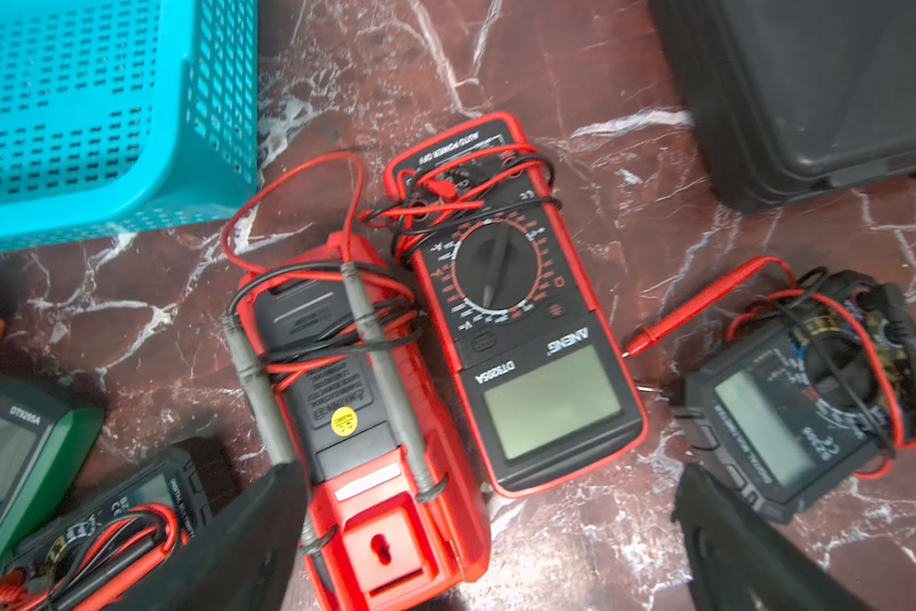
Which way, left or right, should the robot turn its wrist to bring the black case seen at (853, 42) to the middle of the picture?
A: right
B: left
A
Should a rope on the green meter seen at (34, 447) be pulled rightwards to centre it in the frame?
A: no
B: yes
B
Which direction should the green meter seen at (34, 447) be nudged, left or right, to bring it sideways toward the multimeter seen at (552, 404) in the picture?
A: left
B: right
B
